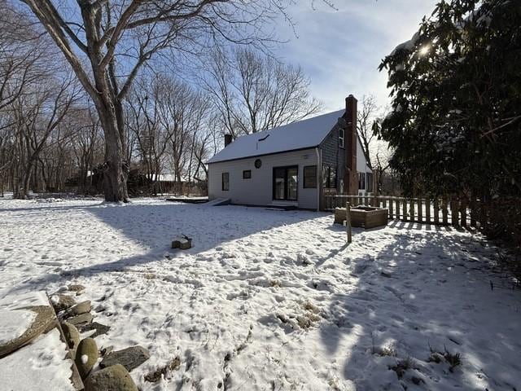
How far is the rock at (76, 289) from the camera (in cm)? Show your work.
Edges: (67, 288), (84, 288)
Physical size ≈ 20.0 cm
Apparent size = 84 − 67 = 17 px
Focal length ≈ 240 px
Depth = focal length × physical size / apparent size = 240 × 20.0 / 17 = 282.4 cm
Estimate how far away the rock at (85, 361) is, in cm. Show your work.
Edges: (94, 339), (82, 379)
Physical size ≈ 28.8 cm
Apparent size = √((94 − 82)² + (379 − 339)²) = 42 px
Depth = focal length × physical size / apparent size = 240 × 28.8 / 42 = 164.6 cm
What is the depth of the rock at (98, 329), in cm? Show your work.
Edges: (83, 326), (106, 333)
Physical size ≈ 21.4 cm
Apparent size = √((106 − 83)² + (333 − 326)²) = 24 px
Depth = focal length × physical size / apparent size = 240 × 21.4 / 24 = 214.0 cm
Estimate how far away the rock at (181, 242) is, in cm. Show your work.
Edges: (171, 242), (192, 242)
Physical size ≈ 39.5 cm
Apparent size = 192 − 171 = 21 px
Depth = focal length × physical size / apparent size = 240 × 39.5 / 21 = 451.4 cm
